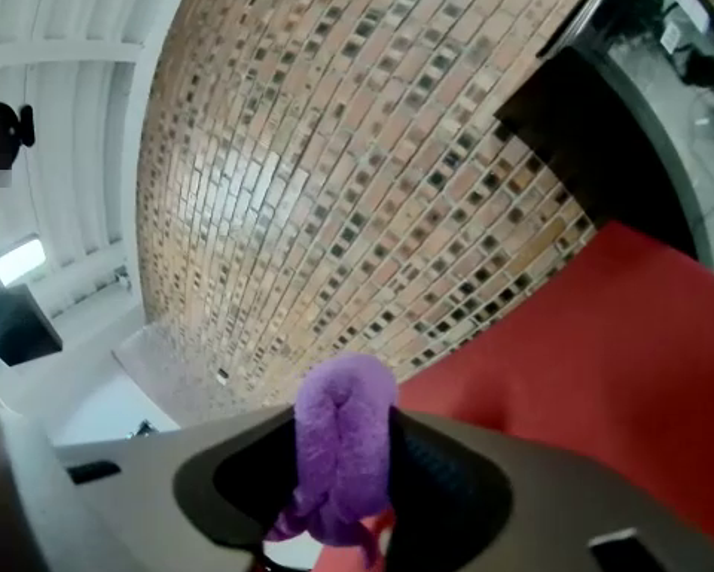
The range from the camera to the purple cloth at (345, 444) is 7.6 cm.
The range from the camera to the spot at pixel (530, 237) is 58.5 cm.
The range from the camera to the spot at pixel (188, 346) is 160.4 cm.
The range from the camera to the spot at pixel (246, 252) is 92.4 cm.
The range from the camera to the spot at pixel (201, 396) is 216.6 cm.
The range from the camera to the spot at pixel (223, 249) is 95.8 cm.
